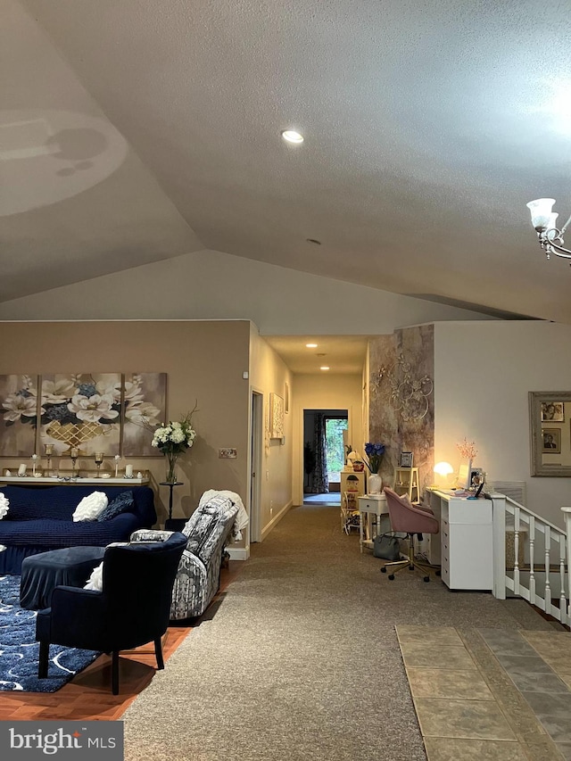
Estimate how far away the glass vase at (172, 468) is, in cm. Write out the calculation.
Edge pixels: (171, 452), (171, 484)
Physical size ≈ 36.0 cm
Size in the image = 484 - 452 = 32 px
Focal length ≈ 630 px
Depth = focal length × physical size / size in the image = 630 × 36.0 / 32 = 708.8 cm
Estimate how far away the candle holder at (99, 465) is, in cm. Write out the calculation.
Edge pixels: (99, 453), (97, 477)
Physical size ≈ 28.8 cm
Size in the image = √((99 - 97)² + (477 - 453)²) = 24 px
Depth = focal length × physical size / size in the image = 630 × 28.8 / 24 = 756.0 cm
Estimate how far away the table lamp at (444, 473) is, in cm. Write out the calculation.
Edge pixels: (443, 461), (443, 488)
Physical size ≈ 30.7 cm
Size in the image = 488 - 461 = 27 px
Depth = focal length × physical size / size in the image = 630 × 30.7 / 27 = 716.3 cm
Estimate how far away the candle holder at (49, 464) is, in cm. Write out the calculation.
Edge pixels: (48, 444), (48, 477)
Physical size ≈ 39.4 cm
Size in the image = 477 - 444 = 33 px
Depth = focal length × physical size / size in the image = 630 × 39.4 / 33 = 752.2 cm
